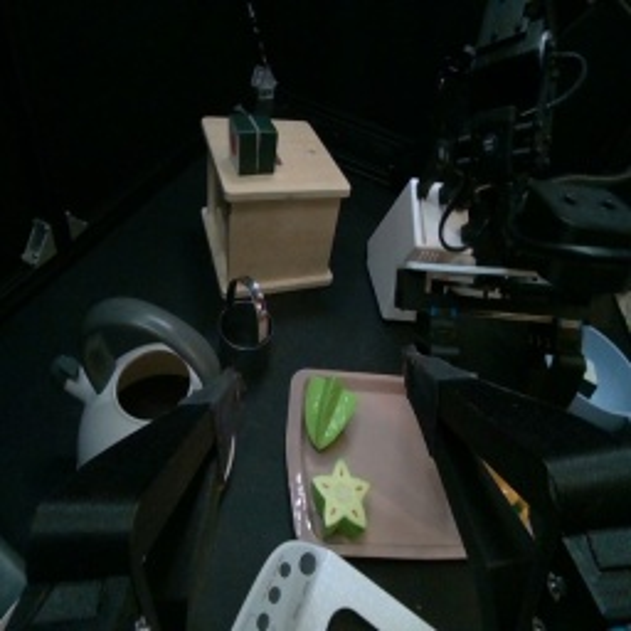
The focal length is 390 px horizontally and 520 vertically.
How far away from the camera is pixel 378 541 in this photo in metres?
0.327

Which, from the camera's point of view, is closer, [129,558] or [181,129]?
[129,558]

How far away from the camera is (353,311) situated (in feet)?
1.691

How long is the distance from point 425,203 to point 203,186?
14.69 inches

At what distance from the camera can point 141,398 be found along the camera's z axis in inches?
14.23

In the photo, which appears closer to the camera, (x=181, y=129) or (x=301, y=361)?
(x=301, y=361)

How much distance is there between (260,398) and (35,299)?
27.0cm

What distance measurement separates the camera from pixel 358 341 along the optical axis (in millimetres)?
482

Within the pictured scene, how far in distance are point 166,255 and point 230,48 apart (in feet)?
1.458

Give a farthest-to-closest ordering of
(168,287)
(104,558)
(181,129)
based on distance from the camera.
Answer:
(181,129) → (168,287) → (104,558)

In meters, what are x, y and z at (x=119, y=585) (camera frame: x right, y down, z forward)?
(-0.035, 0.036, 0.068)

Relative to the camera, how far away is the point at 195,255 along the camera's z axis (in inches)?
20.94

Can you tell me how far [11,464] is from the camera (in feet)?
1.050

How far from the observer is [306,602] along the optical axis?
0.269 m

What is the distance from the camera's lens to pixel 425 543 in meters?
0.332

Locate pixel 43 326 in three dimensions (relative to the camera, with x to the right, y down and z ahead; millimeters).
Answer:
(-294, 7, 411)

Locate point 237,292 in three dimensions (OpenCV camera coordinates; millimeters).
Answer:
(-90, -22, 440)

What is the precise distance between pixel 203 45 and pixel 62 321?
0.468 metres

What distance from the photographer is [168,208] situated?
23.08 inches

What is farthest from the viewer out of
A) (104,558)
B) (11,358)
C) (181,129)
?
(181,129)

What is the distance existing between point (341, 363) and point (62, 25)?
0.420 meters

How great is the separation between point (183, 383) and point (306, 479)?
0.462ft
